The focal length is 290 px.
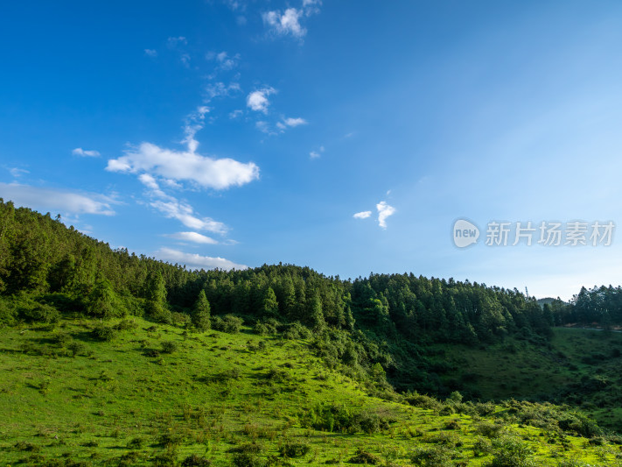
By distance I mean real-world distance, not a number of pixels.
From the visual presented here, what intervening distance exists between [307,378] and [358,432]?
24.3 metres

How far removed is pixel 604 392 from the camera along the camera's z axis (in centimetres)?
7341

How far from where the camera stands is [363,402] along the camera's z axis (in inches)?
2271

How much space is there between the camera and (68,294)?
2770 inches

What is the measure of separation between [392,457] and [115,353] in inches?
2044

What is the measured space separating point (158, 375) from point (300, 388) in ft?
86.8

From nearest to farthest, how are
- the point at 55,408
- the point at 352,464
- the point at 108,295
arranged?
the point at 352,464
the point at 55,408
the point at 108,295

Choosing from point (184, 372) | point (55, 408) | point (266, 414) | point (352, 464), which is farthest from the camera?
point (184, 372)

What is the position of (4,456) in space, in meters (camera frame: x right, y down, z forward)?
(-23.56, 17.15, 20.90)

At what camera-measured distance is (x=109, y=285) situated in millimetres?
70910

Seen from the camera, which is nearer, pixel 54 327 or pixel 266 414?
pixel 266 414

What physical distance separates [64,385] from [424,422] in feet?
178

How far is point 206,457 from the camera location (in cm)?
2403

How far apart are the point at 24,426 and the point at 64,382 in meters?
13.8

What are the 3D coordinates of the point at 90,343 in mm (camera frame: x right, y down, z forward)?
(-43173, 21590, 54022)

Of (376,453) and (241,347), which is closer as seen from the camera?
(376,453)

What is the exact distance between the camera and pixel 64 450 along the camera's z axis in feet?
76.5

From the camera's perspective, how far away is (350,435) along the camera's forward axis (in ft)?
128

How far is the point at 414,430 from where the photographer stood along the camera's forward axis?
40.1 m

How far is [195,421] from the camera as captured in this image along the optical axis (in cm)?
3776

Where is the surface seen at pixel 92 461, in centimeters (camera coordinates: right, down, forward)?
(-1707, 1771, 2152)

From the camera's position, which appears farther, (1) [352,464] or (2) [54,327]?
(2) [54,327]

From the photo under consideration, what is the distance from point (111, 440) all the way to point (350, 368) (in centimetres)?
6304
